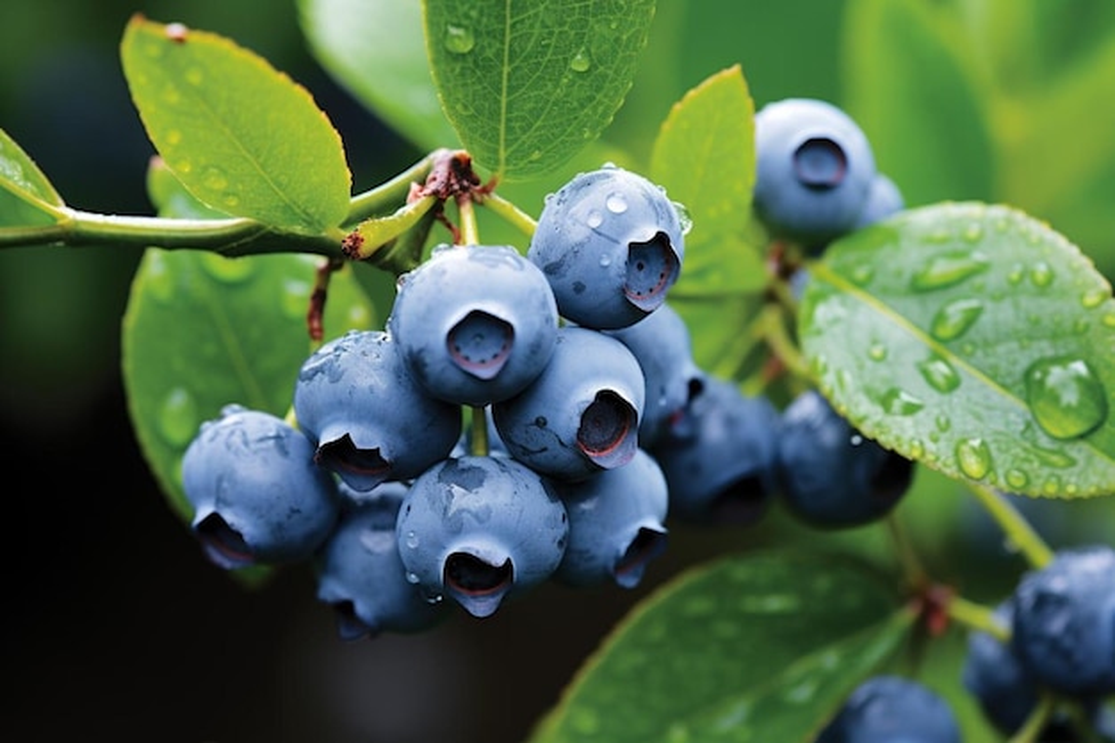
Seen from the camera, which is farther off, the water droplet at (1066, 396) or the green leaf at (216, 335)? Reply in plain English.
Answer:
I'd go with the green leaf.
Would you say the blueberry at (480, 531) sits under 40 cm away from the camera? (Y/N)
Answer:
Y.
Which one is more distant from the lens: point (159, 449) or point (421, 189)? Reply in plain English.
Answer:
Point (159, 449) sits farther back.
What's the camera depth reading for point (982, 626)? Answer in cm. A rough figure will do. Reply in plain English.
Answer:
Its depth is about 24 cm.
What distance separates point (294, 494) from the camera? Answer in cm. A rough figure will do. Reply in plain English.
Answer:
Maybe 19 cm.
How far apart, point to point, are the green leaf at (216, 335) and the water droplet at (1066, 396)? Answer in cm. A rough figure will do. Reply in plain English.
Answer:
Close to 9 cm.
